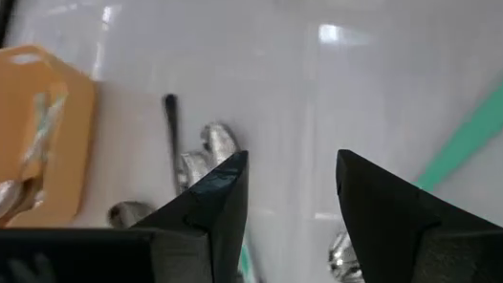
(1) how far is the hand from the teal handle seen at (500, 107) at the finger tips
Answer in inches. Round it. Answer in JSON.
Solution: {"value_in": 7}
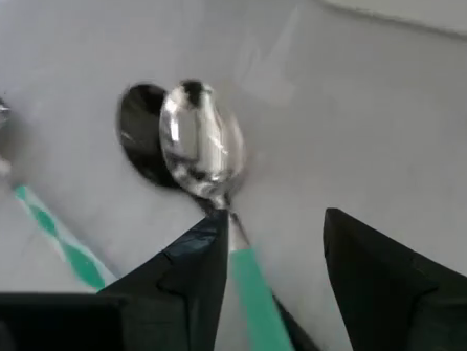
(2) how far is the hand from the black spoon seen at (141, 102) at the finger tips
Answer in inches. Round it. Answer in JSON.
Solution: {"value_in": 5}
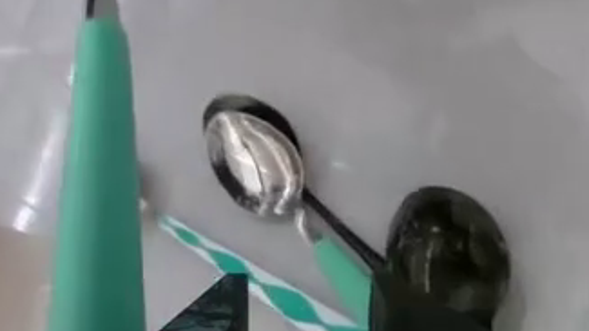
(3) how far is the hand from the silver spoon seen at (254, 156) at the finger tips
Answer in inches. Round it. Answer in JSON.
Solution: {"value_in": 6}
